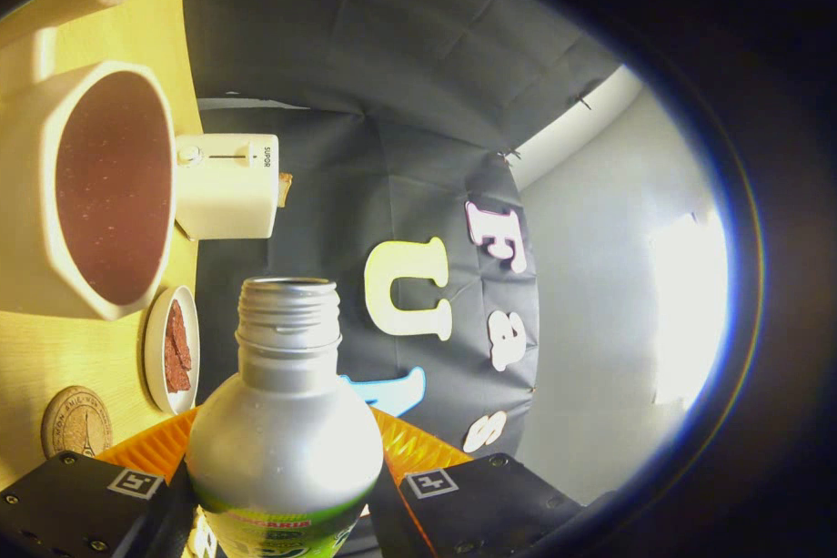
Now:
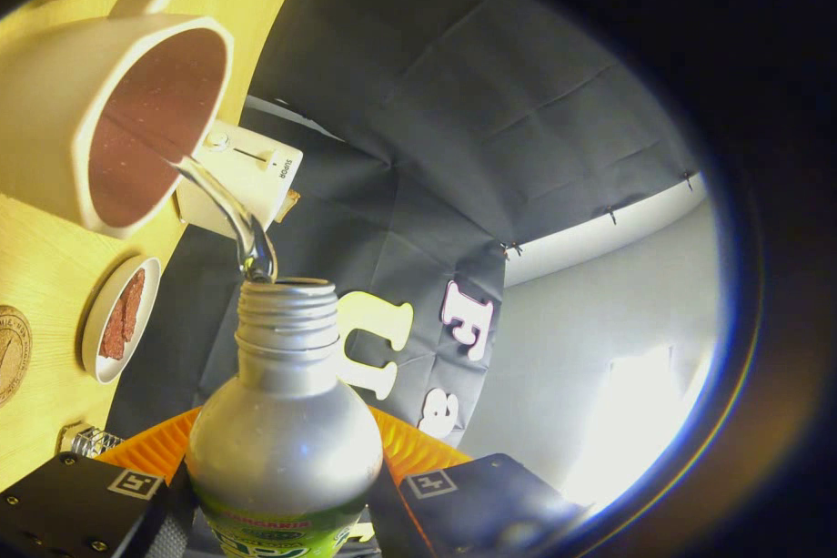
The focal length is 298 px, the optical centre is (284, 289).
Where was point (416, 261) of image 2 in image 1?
[426, 195]
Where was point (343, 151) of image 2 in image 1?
[313, 117]
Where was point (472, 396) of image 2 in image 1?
[532, 308]
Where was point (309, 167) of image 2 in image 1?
[288, 144]
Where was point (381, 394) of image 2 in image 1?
[444, 334]
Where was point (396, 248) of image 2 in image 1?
[403, 192]
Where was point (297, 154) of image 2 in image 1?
[272, 138]
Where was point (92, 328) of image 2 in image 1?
[152, 372]
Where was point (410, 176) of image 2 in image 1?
[385, 118]
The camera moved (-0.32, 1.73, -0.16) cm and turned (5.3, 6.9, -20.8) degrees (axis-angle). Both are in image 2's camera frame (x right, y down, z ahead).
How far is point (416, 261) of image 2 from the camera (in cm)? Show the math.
In image 1: (426, 195)
Lens distortion: too large to triangulate
Depth: about 95.3 cm
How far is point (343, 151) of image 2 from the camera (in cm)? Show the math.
In image 1: (313, 117)
Lens distortion: too large to triangulate
Depth: about 93.7 cm
